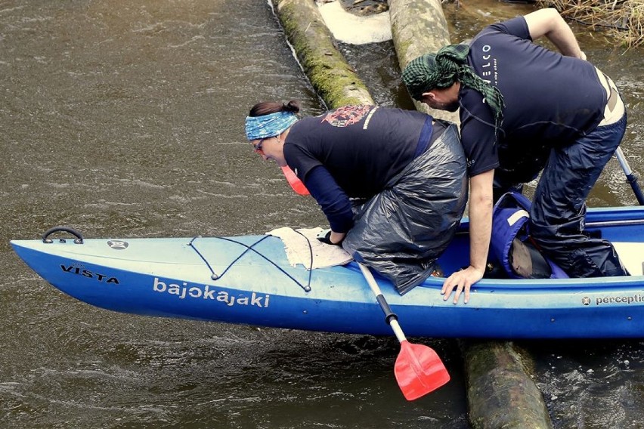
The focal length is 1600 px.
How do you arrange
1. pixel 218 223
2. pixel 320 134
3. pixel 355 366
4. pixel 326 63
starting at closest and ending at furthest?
pixel 320 134, pixel 355 366, pixel 218 223, pixel 326 63

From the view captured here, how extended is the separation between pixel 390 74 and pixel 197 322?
19.0 ft

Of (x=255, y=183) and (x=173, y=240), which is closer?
(x=173, y=240)

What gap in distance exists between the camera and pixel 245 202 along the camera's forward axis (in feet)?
35.5

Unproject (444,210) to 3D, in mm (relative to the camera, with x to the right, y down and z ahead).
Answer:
(544, -19, 7145)

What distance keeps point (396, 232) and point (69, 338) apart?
2091mm

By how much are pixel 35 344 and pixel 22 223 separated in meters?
2.14

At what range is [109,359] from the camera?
8.13 m

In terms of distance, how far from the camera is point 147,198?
10867mm

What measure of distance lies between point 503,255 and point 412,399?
1054 mm

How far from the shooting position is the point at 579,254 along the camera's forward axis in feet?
25.8

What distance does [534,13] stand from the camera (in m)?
7.75

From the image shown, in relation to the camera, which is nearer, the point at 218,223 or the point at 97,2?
the point at 218,223

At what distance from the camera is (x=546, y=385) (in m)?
7.66

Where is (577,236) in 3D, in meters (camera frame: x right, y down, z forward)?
(1.24, 0.10, 7.80)

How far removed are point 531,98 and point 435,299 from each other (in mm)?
1077

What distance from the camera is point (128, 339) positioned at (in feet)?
27.6

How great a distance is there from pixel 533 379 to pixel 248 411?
1.37 meters

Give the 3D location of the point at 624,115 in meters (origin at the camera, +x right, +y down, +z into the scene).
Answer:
(1.41, -0.46, 7.48)

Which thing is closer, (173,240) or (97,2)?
(173,240)

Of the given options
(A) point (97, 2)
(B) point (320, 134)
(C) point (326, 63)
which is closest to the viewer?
(B) point (320, 134)

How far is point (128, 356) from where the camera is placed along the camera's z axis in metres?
8.19

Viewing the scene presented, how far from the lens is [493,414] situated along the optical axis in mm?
6859
